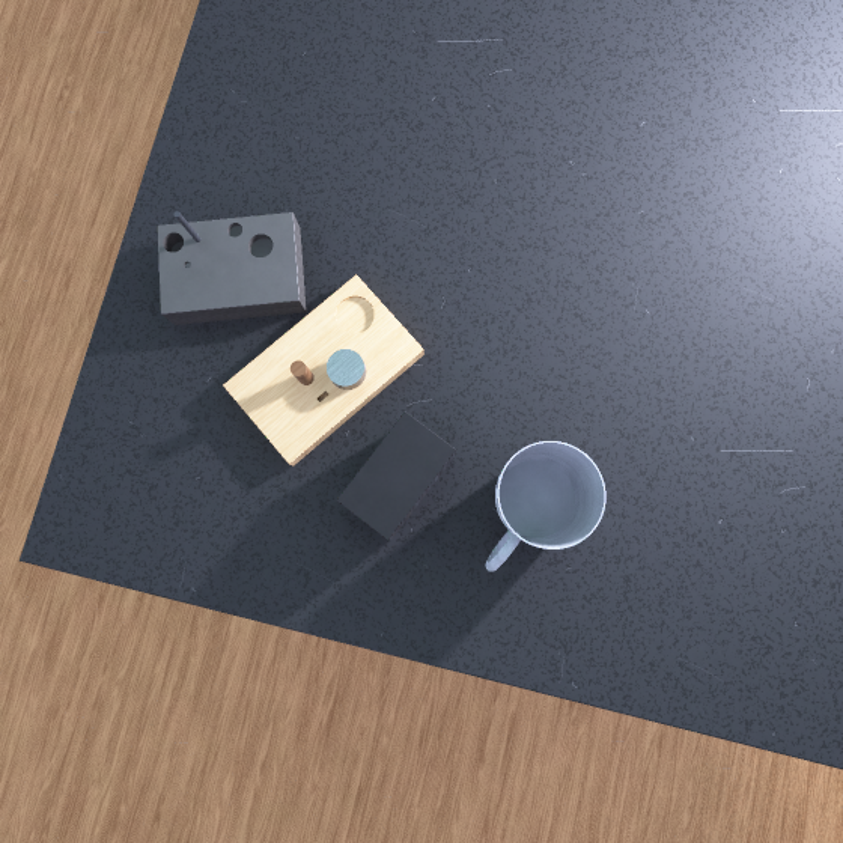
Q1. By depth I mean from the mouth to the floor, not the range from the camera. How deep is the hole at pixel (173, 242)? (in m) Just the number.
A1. 0.02

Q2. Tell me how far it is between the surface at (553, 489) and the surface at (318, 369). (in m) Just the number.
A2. 0.27

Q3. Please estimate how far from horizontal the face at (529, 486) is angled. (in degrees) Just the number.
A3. 0

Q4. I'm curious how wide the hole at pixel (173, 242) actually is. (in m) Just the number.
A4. 0.02

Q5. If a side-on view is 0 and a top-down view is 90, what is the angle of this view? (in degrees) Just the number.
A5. 81

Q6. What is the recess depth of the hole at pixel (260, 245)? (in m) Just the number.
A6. 0.01

